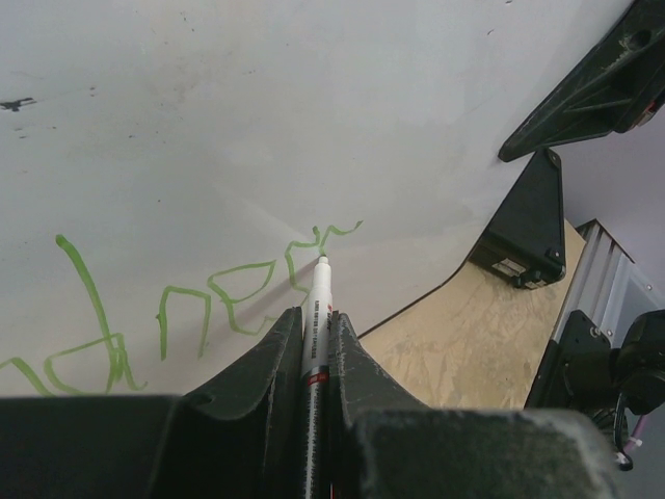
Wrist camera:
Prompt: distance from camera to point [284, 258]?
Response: about 17.4 centimetres

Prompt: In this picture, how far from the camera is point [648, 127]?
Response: about 53.7 centimetres

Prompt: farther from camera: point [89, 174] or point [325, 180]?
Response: point [325, 180]

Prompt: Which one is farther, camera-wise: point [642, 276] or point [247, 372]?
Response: point [642, 276]

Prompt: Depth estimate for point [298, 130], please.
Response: about 12.4 centimetres

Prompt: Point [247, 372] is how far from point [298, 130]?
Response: about 7.5 centimetres

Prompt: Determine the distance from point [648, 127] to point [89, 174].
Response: about 66.6 centimetres

